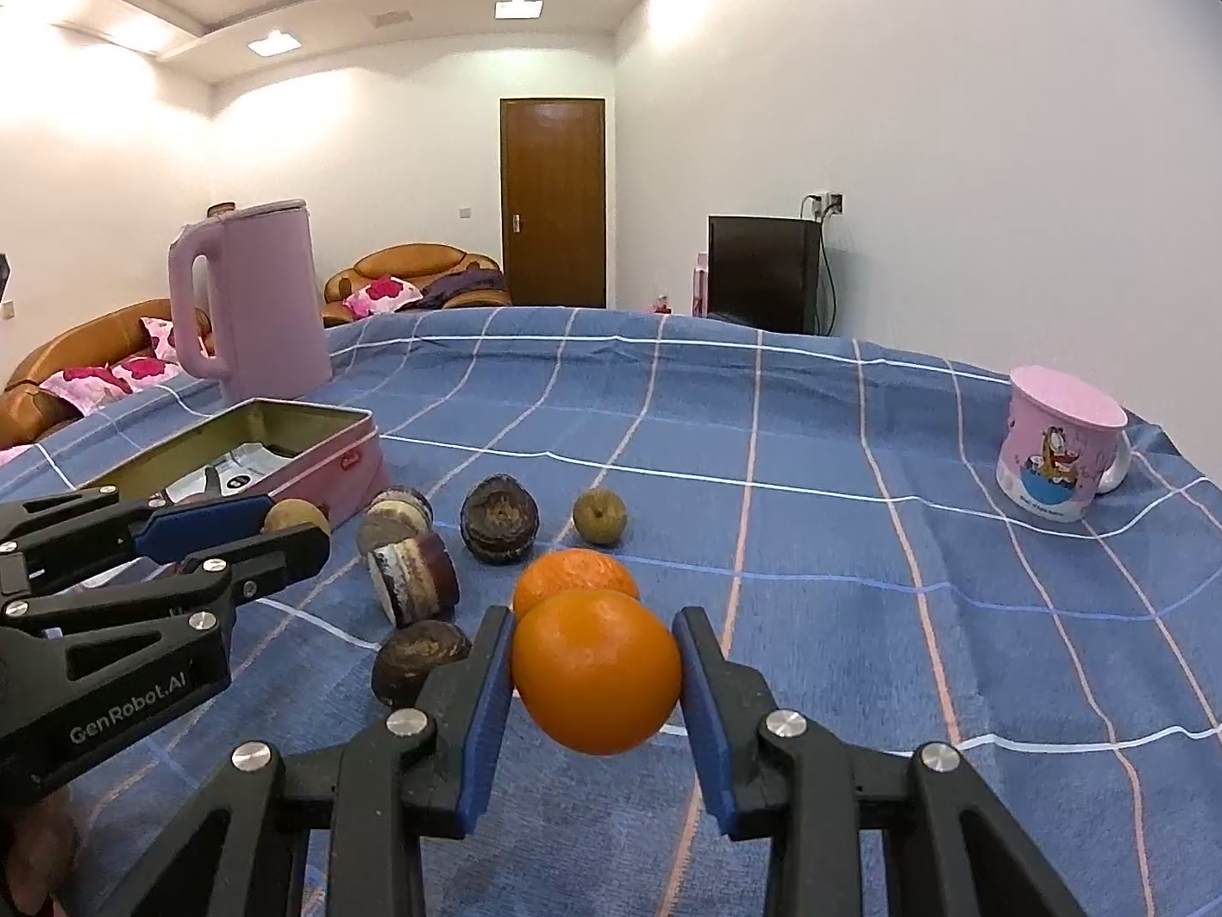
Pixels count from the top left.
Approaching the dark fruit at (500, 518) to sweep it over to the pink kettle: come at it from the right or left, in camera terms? right
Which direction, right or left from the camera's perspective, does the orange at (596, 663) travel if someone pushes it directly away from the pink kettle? right
